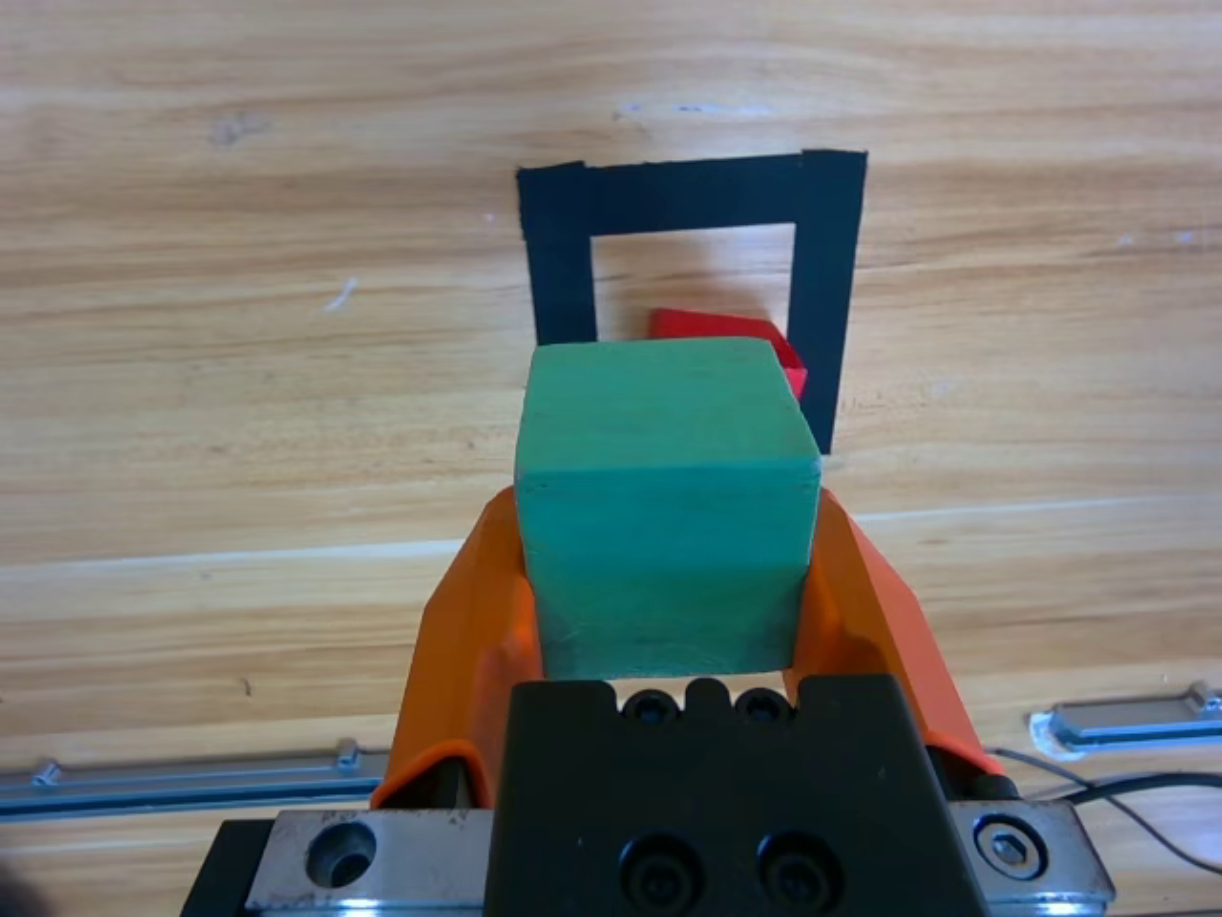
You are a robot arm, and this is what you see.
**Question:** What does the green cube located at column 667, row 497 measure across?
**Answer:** 4.1 cm

